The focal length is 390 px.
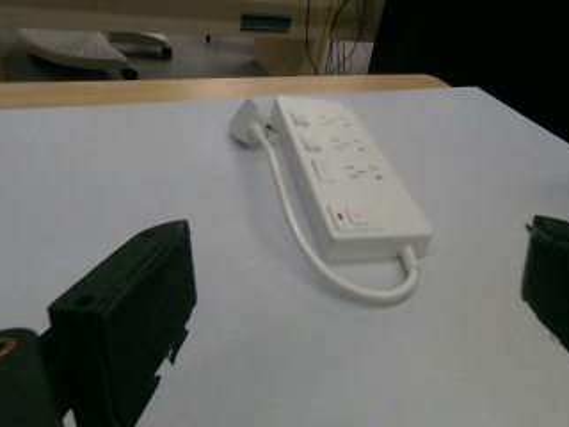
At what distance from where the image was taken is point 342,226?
269 millimetres

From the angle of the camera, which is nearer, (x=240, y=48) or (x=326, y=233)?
(x=326, y=233)

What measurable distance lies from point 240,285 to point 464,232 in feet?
0.68

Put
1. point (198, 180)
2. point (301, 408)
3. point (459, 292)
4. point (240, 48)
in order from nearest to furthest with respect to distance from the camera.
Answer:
point (301, 408) → point (459, 292) → point (198, 180) → point (240, 48)

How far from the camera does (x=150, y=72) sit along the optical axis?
1.95 metres

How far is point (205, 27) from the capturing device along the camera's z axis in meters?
1.45

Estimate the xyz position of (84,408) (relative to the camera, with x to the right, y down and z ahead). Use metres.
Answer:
(-0.032, 0.031, 0.065)

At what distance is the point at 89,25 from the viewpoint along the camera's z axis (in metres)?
1.31

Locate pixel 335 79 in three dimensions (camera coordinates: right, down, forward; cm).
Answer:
(8.1, -21.3, 60.7)

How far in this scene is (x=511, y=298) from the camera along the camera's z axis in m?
0.28

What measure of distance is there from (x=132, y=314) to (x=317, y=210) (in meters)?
0.23

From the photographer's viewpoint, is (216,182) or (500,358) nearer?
(500,358)

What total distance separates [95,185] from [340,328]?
208 mm

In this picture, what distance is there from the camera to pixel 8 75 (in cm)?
168.6

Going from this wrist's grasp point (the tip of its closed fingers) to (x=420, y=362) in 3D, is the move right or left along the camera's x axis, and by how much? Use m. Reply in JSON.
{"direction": "right", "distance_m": 0.063}

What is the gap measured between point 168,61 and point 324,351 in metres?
2.16

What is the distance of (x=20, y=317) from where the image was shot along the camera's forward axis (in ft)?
0.71

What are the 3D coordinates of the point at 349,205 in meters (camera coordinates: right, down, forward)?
(0.050, -0.006, 0.292)

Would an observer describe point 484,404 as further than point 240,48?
No

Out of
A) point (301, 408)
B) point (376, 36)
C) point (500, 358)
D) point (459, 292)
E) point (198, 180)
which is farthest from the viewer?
point (376, 36)

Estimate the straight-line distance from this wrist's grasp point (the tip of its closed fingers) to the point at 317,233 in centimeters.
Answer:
17.7

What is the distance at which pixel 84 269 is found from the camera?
0.800 feet

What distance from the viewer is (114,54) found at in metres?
1.73

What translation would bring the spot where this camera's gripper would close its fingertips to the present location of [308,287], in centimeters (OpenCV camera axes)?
(-0.3, 4.2, 14.7)

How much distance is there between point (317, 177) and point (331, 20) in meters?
1.52

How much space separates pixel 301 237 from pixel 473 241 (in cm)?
16.7

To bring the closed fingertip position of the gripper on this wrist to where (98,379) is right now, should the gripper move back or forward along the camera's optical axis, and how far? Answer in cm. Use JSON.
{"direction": "back", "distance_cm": 4.9}
